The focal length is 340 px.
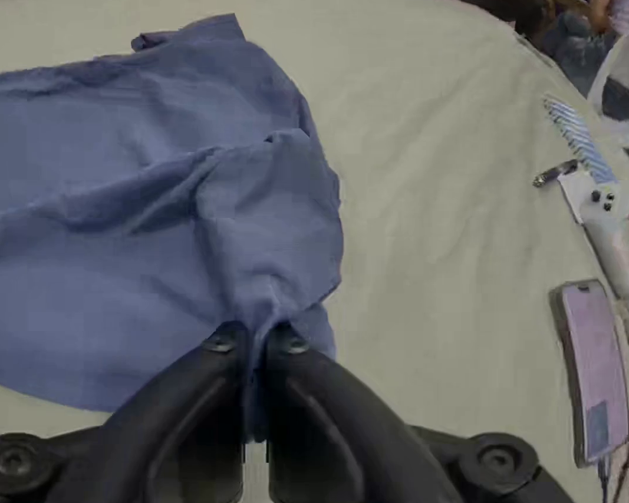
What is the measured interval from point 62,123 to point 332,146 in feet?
0.818

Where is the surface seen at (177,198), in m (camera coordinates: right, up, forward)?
(-0.087, 0.032, 0.199)

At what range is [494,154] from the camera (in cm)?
33.5

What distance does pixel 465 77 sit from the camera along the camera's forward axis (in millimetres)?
426

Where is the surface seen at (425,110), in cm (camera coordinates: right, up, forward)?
(13.2, 15.3, 35.0)

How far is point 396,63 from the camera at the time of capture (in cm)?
40.5

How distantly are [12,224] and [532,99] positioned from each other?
2.189ft

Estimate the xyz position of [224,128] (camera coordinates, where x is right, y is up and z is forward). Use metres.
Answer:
(-0.069, 0.095, 0.242)

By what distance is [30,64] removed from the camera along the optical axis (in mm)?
287

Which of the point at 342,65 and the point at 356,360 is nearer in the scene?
the point at 356,360

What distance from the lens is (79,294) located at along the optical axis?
0.550 feet

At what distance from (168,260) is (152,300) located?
1.08 inches

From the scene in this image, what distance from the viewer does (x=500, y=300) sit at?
24.4cm

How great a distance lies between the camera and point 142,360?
0.520ft

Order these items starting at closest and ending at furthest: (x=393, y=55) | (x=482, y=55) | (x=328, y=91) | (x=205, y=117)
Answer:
1. (x=205, y=117)
2. (x=328, y=91)
3. (x=393, y=55)
4. (x=482, y=55)

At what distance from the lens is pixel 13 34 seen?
0.325 metres

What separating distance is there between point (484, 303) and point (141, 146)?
11.45 inches

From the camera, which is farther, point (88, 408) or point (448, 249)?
point (448, 249)

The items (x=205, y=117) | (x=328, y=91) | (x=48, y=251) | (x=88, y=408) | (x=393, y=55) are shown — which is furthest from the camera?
(x=393, y=55)

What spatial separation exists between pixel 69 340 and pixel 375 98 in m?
0.359

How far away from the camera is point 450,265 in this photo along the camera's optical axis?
0.250 m

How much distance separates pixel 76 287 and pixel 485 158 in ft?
1.255

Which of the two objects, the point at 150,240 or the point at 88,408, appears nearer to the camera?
the point at 88,408
